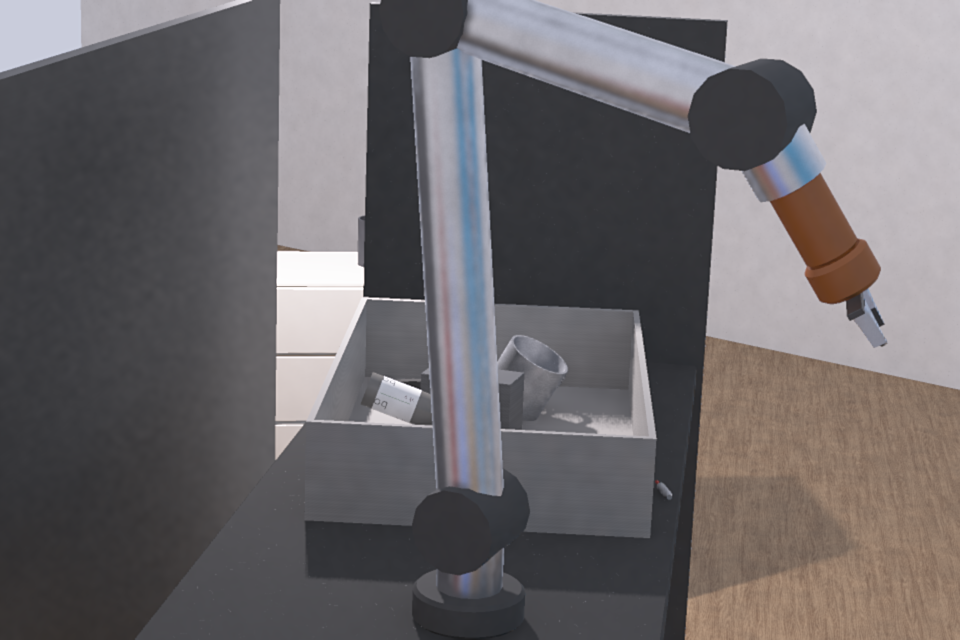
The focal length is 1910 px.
Input: Give me the depth of the bottle at x=398, y=400. Tell me briefly.
Output: About 2.37 m from the camera.
Input: Estimate the camera's range to the mug at x=535, y=370. Tell me briefly.
Output: Close to 2.55 m.
Input: Depth check: which is nearer the camera, the surface at x=869, y=616 or the surface at x=449, y=583? Tell me briefly.
Output: The surface at x=449, y=583, by the look of it.
Input: What is the depth value of the surface at x=503, y=542? Tell me briefly.
Output: Depth: 1.91 m.
